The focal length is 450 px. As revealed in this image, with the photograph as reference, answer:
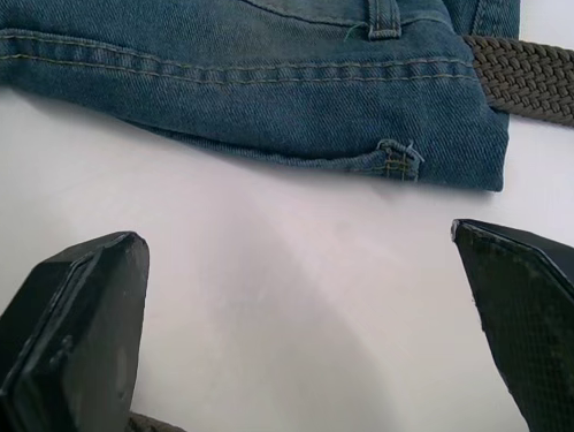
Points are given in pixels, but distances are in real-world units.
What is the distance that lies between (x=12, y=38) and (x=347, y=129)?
0.129 metres

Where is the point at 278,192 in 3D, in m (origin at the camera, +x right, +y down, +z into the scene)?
(-0.003, -0.009, 0.164)

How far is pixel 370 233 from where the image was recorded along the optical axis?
0.525 feet

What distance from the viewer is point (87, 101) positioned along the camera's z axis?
0.165 m

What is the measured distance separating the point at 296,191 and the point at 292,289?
0.038 m

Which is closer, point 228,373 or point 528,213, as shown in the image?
point 228,373

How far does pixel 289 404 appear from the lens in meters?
0.127

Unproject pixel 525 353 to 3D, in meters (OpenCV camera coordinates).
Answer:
(0.040, 0.023, 0.077)

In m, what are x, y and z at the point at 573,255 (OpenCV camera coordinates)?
(0.048, 0.006, 0.076)

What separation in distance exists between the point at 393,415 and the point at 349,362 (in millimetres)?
19

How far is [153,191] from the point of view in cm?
15.7

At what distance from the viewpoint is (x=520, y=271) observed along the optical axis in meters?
0.077

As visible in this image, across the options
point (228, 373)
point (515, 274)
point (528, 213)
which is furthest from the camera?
point (528, 213)

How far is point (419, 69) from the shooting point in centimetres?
16.4

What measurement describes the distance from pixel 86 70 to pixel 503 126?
0.530 feet

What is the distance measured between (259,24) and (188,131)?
51 mm

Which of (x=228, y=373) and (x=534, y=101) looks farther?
(x=534, y=101)

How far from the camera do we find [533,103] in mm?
180

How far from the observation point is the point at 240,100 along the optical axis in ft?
0.536

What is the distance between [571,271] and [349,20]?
139mm

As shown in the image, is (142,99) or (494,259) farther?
(142,99)

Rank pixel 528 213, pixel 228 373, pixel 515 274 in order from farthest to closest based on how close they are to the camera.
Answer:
pixel 528 213, pixel 228 373, pixel 515 274

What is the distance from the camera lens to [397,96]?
16.3cm
